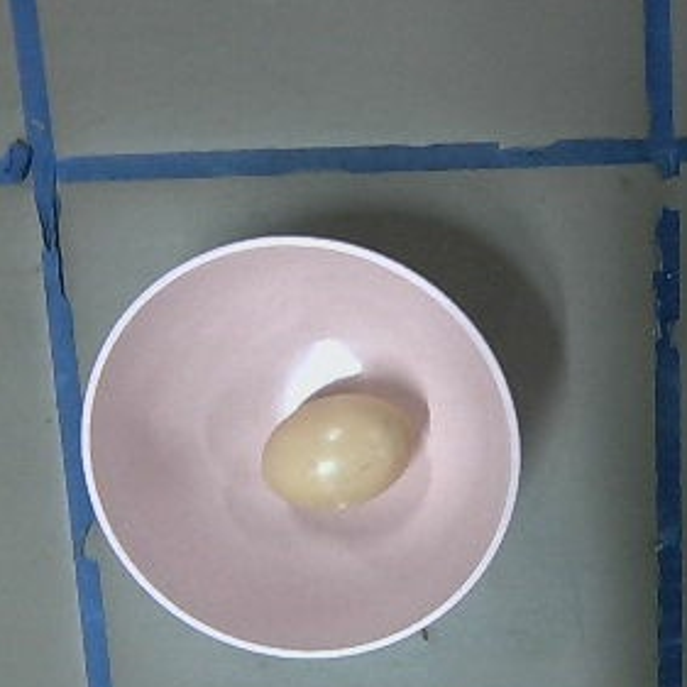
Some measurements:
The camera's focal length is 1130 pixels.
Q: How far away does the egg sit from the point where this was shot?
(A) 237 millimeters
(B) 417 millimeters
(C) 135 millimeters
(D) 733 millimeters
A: (B)
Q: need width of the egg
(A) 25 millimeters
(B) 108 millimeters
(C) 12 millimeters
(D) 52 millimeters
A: (D)
